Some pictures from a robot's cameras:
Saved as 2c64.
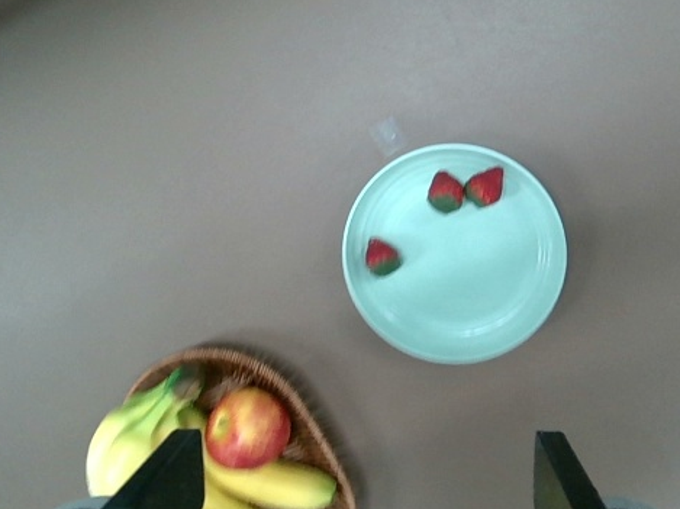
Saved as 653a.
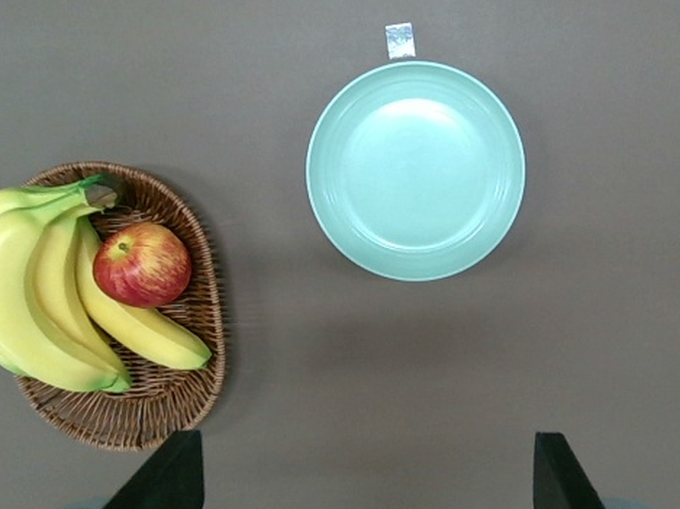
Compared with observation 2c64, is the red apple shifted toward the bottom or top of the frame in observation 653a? top
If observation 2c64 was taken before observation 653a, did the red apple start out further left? no
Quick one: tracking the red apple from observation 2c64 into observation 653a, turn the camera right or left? left
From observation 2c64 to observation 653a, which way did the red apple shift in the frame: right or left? left
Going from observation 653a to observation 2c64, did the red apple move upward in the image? no
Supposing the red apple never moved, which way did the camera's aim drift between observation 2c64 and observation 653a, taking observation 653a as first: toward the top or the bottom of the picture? the top
